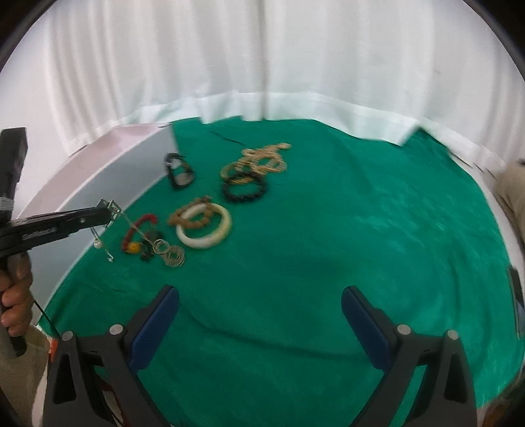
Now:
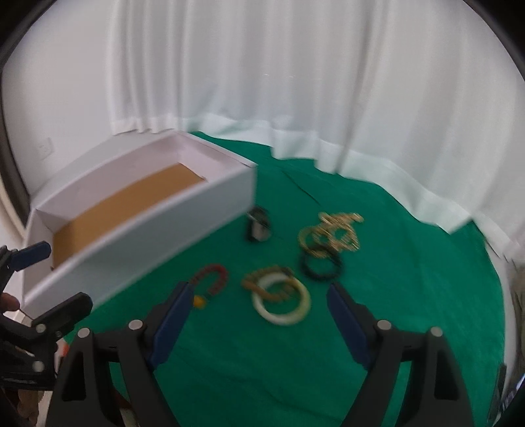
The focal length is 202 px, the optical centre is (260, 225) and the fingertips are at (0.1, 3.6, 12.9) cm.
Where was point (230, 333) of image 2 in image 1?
[158, 267]
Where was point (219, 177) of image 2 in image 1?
[137, 141]
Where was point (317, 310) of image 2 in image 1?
[241, 226]
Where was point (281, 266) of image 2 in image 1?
[201, 197]
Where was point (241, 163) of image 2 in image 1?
[158, 127]
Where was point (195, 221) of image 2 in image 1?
[125, 185]
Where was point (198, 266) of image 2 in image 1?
[134, 221]
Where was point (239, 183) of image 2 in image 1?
[157, 143]
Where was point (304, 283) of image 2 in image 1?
[224, 205]
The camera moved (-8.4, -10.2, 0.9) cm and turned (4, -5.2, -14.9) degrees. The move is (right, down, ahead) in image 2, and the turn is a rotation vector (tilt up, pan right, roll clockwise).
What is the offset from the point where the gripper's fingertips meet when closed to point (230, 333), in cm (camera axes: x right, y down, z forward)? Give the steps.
Match in image 1: (158, 267)
Lens distortion: too large to triangulate
Depth by eye ≈ 23.2 cm
Right of the camera ≈ -3.9 cm
Down from the camera ≈ 13.9 cm
From the fingertips = (right, down, depth) - fingertips = (-3.9, 13.9, 23.2) - (0.1, 3.6, 12.9) = (-4.0, 10.3, 10.3) cm
Would the fingertips close on that exact spot? no
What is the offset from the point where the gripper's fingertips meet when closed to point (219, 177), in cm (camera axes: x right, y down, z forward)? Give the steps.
Match in image 1: (137, 141)
Lens distortion: too large to triangulate
Depth by eye ≈ 31.5 cm
Right of the camera ≈ -6.6 cm
Down from the camera ≈ -7.8 cm
From the fingertips = (right, down, depth) - fingertips = (-6.6, -7.8, 31.5) - (0.1, 3.6, 12.9) = (-6.7, -11.4, 18.6) cm
Would the fingertips close on that exact spot? no
